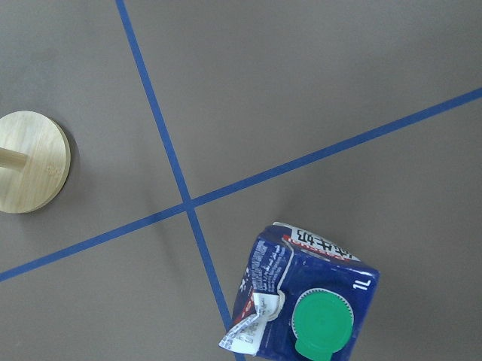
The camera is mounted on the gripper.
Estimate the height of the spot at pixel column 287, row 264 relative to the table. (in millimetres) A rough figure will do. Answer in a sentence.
It's 198mm up.
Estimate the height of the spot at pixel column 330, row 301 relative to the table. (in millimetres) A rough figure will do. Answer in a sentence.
Its height is 196mm.
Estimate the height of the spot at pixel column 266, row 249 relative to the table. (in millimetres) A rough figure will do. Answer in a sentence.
Its height is 202mm.
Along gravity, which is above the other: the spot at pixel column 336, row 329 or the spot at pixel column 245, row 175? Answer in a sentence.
It's the spot at pixel column 336, row 329.
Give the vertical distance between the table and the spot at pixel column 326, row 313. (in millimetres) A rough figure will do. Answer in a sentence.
Its height is 197mm.
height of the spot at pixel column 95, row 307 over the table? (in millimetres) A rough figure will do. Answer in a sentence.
Its height is 0mm.
